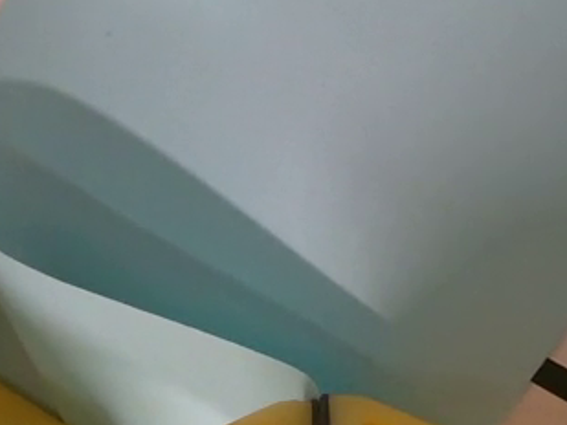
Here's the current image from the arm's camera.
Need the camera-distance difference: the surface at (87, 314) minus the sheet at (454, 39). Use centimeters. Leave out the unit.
2.5
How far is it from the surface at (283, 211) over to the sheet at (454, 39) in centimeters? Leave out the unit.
3.5
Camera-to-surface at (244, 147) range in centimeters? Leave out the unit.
10.8
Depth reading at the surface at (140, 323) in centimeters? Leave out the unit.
11.3
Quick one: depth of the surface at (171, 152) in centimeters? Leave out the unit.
11.4
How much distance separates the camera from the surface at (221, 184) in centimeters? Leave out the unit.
11.1
